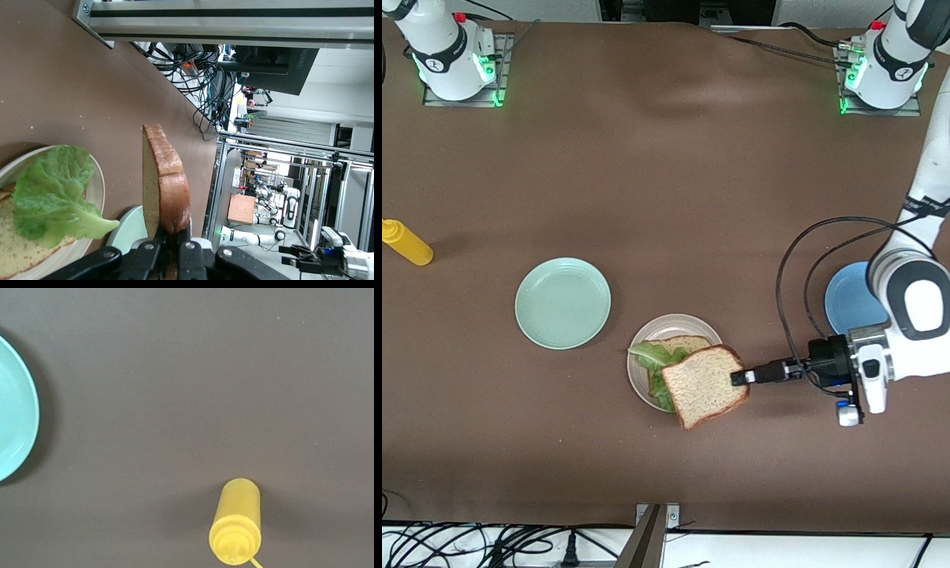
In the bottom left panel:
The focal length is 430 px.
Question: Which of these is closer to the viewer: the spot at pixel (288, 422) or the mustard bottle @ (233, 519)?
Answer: The mustard bottle @ (233, 519)

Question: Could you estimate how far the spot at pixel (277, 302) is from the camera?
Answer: About 0.474m

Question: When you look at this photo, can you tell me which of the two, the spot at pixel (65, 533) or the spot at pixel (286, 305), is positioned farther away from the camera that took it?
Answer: The spot at pixel (65, 533)

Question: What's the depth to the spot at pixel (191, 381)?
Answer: About 0.504m

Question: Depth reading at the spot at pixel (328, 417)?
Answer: About 0.484m

